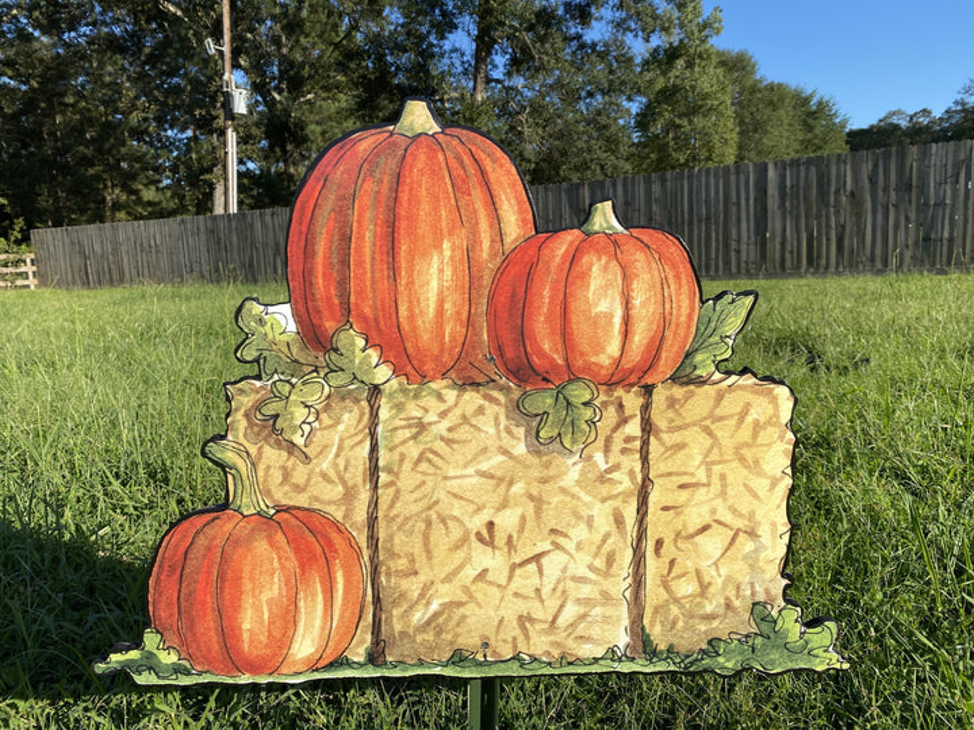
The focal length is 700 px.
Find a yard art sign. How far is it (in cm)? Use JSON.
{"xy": [480, 446], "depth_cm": 57.1}
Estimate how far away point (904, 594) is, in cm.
69.5
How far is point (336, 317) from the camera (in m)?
0.583
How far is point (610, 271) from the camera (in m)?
0.569
